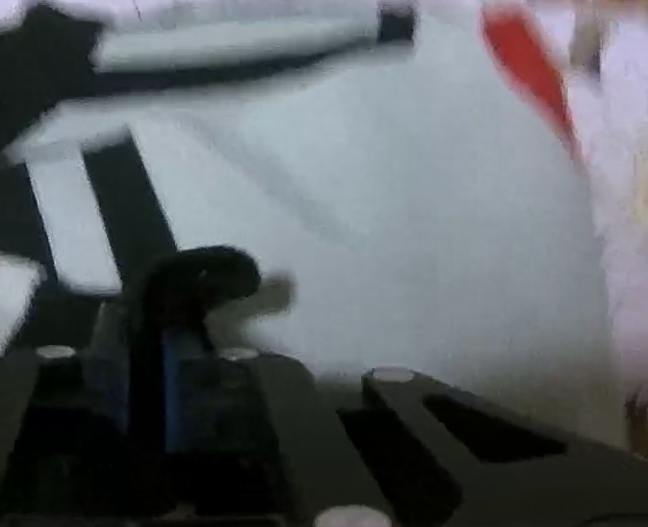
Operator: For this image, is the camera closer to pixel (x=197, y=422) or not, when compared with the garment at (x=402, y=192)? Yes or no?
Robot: Yes.
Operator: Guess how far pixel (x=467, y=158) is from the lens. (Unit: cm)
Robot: 21.0 centimeters.
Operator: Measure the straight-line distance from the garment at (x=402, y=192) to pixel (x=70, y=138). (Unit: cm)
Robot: 11.8 centimeters.
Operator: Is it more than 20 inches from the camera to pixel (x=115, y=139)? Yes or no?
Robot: No.
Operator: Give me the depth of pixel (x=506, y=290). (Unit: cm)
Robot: 18.5 centimeters.
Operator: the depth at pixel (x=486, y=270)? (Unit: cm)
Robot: 18.8 centimeters.
